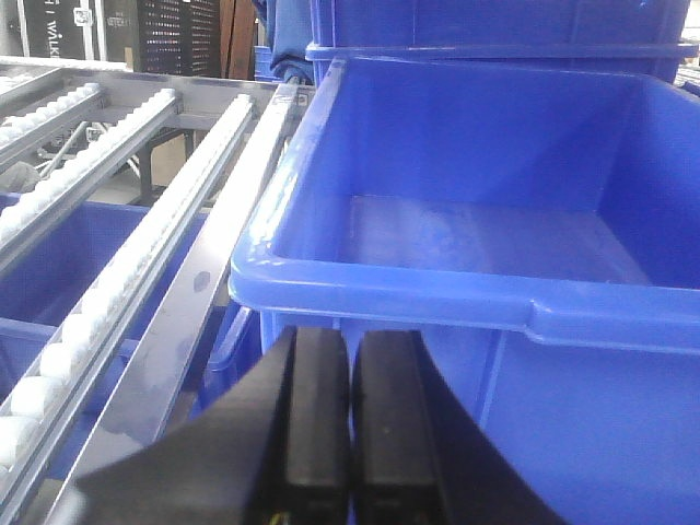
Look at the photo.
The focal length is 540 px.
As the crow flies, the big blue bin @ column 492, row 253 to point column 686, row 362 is 34.8 cm.
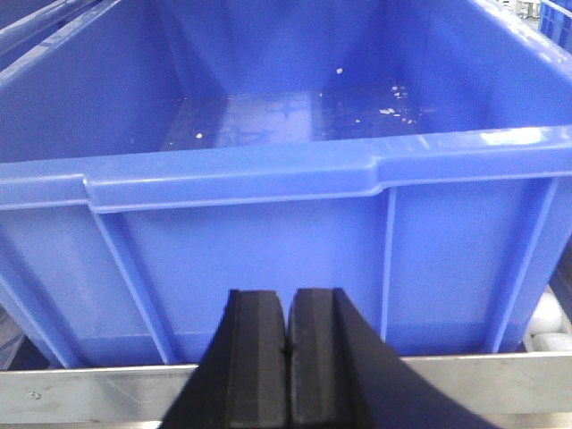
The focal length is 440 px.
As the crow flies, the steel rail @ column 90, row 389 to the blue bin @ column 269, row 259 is 16.4 cm.
